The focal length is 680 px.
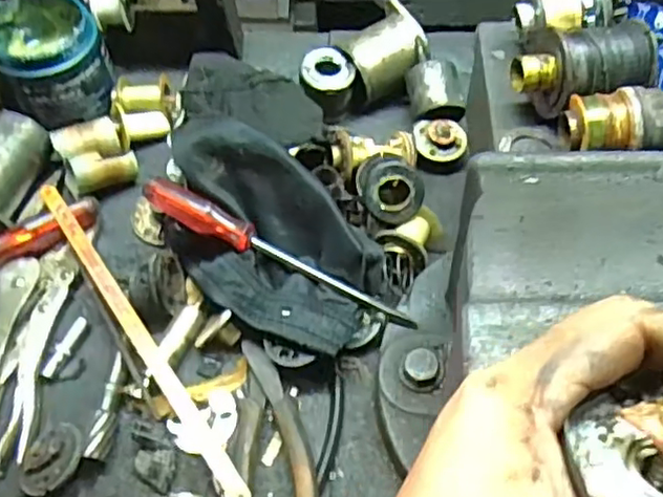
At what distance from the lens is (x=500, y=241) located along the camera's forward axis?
26.9cm

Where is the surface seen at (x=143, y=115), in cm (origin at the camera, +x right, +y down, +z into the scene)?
(-16.8, -11.9, 61.5)

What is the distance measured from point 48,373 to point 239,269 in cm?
16.2

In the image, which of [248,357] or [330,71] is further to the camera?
[330,71]

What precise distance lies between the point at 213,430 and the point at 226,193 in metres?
0.177

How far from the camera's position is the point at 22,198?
585mm

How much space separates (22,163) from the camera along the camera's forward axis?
1.923 feet

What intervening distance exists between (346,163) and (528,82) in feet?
0.611

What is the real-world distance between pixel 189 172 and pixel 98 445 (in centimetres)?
20.7

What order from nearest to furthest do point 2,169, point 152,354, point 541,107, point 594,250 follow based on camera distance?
point 594,250 < point 541,107 < point 152,354 < point 2,169

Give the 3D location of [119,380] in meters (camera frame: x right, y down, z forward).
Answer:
(-0.156, 0.097, 0.507)

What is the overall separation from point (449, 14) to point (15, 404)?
0.546 meters

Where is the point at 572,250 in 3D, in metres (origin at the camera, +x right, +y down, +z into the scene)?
(0.095, 0.001, 0.263)

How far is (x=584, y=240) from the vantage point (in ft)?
0.872

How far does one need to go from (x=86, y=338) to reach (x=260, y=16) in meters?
0.546

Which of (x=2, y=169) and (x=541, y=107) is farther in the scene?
(x=2, y=169)

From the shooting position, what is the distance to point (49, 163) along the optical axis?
2.034 feet

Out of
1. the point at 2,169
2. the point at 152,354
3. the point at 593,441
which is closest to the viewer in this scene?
the point at 593,441

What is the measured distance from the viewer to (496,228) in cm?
27.7

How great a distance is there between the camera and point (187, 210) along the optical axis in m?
0.512

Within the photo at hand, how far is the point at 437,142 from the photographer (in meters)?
0.601

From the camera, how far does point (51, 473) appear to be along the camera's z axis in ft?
1.514

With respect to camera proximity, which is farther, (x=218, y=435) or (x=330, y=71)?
(x=330, y=71)
